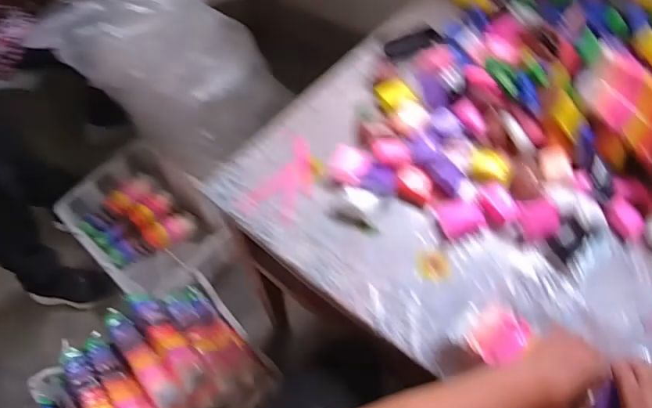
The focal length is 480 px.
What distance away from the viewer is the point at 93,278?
1285 mm

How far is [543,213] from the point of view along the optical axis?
24.45 inches

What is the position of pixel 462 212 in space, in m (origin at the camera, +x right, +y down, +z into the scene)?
(0.188, 0.014, 0.645)

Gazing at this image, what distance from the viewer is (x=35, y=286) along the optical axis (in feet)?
3.590

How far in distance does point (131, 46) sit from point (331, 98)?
57.4 centimetres

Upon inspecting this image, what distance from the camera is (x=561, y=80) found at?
68.5 cm

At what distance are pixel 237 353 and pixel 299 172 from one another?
1.586 ft

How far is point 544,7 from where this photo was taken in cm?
77.6

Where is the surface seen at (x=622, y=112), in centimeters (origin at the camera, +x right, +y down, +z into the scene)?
(44.5, -11.9, 60.9)

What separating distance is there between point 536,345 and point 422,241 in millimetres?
215

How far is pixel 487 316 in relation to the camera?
51.8 cm

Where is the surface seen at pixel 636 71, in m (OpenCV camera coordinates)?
(0.484, -0.182, 0.608)

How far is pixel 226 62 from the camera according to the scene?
1202 mm

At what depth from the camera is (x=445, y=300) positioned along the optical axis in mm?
583

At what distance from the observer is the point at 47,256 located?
1.152 meters
